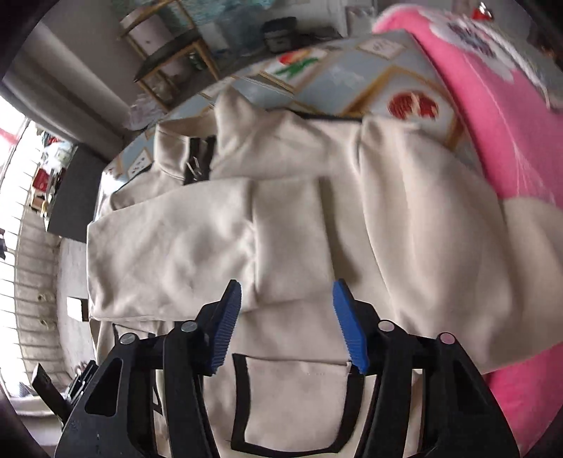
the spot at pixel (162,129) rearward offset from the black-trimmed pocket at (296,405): 10 cm
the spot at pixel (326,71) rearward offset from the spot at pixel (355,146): 4 cm
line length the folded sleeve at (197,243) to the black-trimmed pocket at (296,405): 18 cm
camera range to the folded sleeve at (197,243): 21 cm
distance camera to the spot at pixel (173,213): 22 cm
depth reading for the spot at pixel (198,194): 21 cm
